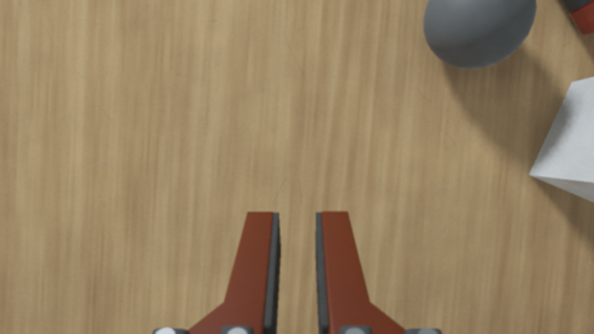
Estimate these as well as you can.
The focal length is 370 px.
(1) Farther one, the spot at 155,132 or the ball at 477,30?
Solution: the spot at 155,132
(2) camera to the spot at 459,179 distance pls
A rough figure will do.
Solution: 16 cm
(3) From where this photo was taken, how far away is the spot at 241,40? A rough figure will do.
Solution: 16 cm
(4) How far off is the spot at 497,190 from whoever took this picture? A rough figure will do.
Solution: 16 cm
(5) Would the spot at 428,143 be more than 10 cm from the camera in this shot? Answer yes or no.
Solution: yes
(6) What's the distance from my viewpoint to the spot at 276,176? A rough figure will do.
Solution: 16 cm
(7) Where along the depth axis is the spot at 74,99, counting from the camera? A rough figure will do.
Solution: 16 cm
